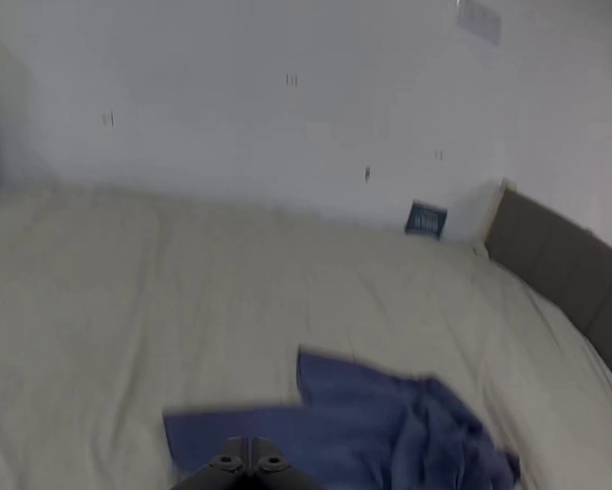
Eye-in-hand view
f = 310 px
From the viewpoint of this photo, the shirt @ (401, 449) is 0.291 metres away.
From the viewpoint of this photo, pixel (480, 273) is 0.947 metres away.
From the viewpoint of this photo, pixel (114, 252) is 0.556 metres away.
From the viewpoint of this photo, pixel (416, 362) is 0.476 metres away.
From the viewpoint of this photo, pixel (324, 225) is 1.015 metres away.
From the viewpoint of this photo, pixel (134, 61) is 0.896 metres away.
